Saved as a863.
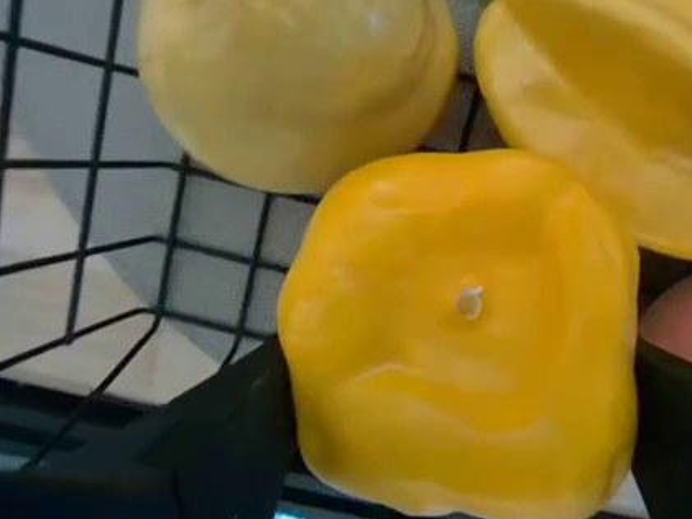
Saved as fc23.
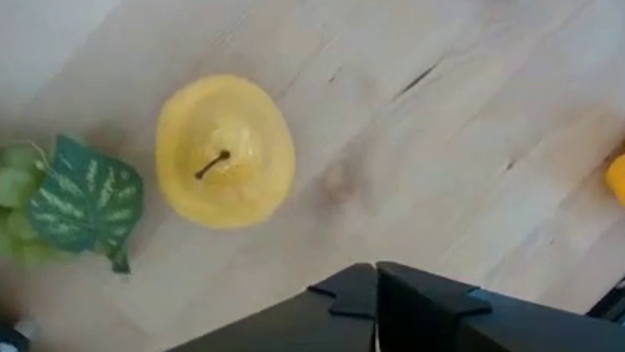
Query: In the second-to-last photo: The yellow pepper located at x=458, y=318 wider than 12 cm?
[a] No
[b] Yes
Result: [a]
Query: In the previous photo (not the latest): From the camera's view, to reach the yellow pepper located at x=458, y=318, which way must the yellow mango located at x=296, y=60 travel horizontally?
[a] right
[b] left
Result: [a]
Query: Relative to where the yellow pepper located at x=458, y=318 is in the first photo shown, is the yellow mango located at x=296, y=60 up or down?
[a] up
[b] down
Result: [a]
